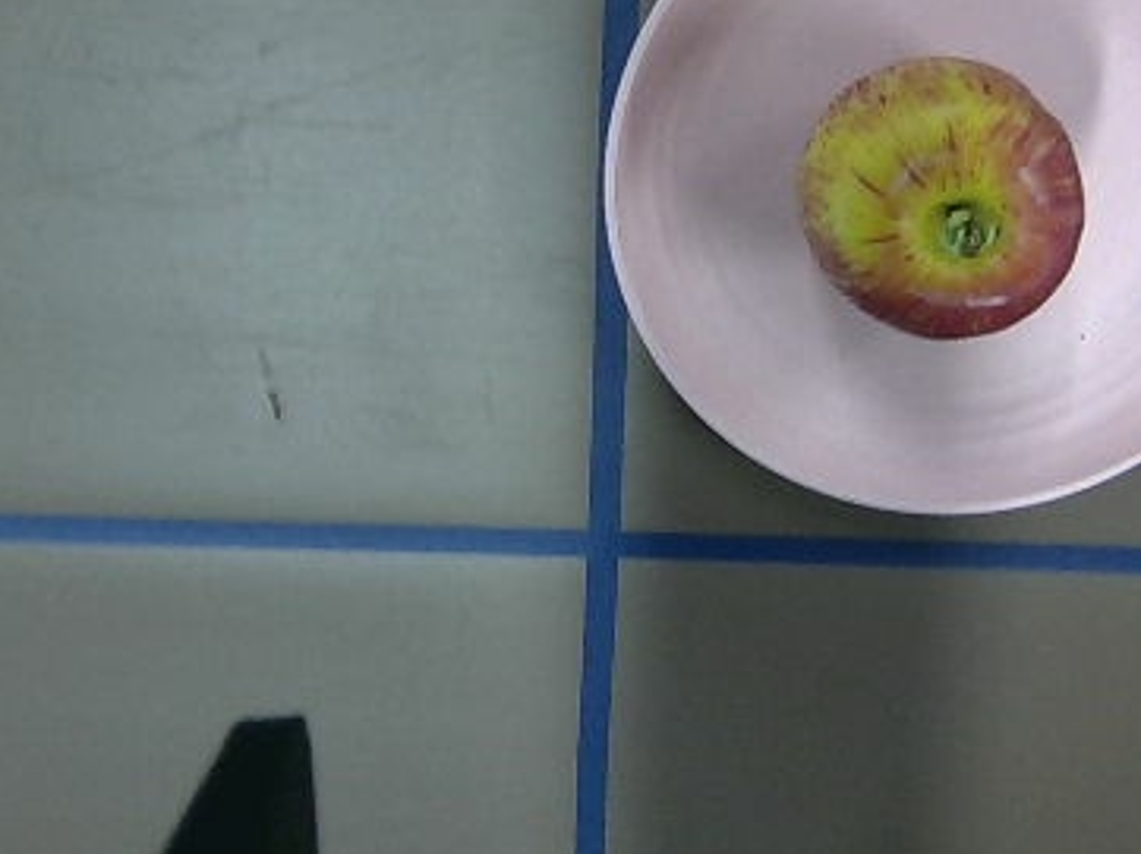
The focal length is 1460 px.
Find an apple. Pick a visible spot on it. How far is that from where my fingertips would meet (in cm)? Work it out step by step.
Where the fingertips would meet: pixel (748, 745), depth ≈ 16.0 cm
Apple: pixel (937, 184), depth ≈ 35.3 cm
Forward = object depth - fingertip depth = 35.3 - 16.0 = 19.3 cm
Right of the fingertips ≈ 6.0 cm
Down from the fingertips ≈ -6.6 cm
Distance = sqrt(forward^2 + right^2 + down^2) = sqrt(19.3^2 + 6.0^2 + (-6.6)^2) = 21.3 cm
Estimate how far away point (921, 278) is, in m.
0.359
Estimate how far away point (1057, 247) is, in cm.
35.8
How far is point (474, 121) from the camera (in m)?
0.422
